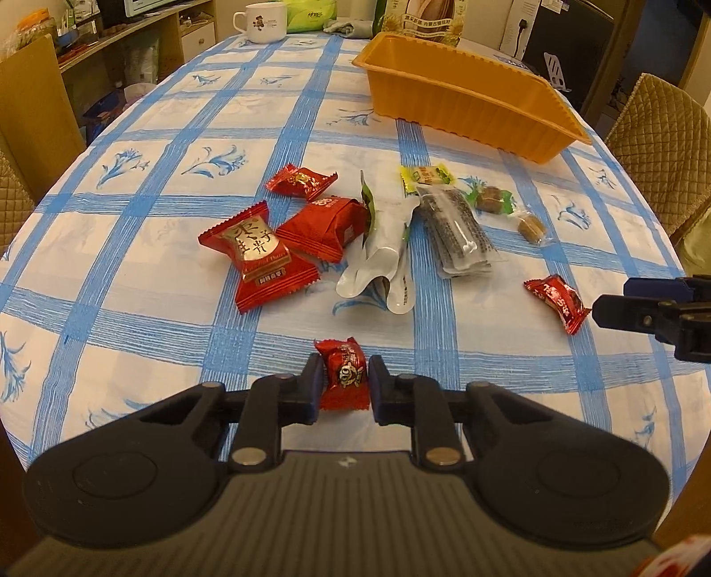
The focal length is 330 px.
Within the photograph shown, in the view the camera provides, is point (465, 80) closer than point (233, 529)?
No

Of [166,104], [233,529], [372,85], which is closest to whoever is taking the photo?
[233,529]

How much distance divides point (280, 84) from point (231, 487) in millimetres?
458

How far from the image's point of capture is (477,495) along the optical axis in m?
0.047

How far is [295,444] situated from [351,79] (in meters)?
0.450

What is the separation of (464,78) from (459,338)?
0.421 m

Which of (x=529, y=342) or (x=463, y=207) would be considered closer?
(x=529, y=342)

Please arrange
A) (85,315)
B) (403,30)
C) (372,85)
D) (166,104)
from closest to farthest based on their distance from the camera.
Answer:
(85,315) → (372,85) → (166,104) → (403,30)

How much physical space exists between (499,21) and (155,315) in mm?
1491

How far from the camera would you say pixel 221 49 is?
49.7 centimetres

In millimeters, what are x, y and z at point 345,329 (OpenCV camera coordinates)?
(0, 29, 190)

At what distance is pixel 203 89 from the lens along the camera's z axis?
0.375m

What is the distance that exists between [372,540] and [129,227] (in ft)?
0.877

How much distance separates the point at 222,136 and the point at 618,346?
1.356 feet

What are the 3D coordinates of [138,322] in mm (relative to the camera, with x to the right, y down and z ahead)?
(-131, 26, 178)

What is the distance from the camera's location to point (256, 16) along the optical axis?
0.466 m

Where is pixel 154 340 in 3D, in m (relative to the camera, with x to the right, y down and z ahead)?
(-0.115, 0.036, 0.173)

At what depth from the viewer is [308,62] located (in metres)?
0.444

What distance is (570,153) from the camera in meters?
0.373

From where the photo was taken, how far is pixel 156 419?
0.071 meters

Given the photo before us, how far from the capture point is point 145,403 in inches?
5.91

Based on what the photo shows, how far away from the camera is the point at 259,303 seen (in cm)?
18.3
